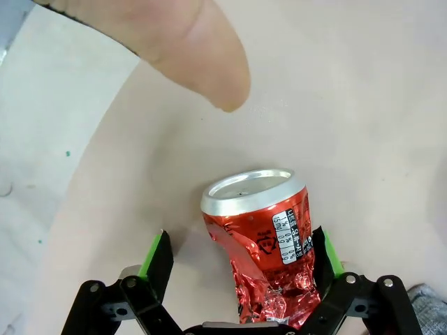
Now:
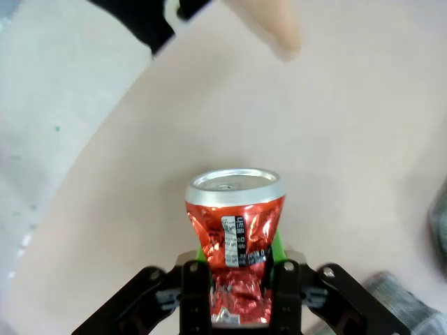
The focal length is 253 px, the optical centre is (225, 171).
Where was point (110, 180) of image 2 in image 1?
[91, 230]
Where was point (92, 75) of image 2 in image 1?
[95, 95]
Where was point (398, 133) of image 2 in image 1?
[427, 127]
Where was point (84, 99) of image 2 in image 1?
[90, 120]
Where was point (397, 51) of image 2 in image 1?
[413, 27]
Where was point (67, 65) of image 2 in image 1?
[68, 88]
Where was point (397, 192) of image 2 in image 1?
[431, 196]
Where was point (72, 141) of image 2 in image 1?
hidden
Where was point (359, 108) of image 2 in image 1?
[379, 104]
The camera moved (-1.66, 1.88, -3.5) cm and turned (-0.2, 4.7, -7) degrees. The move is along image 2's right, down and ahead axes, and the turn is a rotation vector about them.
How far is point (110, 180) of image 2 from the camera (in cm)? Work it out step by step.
Same point in image 1: (91, 230)
Lens distortion: too large to triangulate
Depth ~ 16.9 cm
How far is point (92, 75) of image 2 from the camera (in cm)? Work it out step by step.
Same point in image 1: (95, 95)
Lens distortion: too large to triangulate
Depth ~ 97.3 cm
